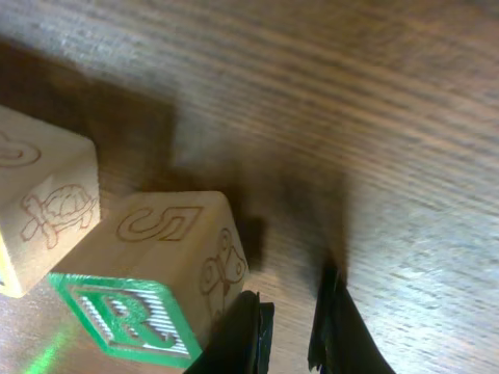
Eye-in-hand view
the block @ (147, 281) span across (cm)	4.5
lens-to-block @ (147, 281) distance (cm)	6.4
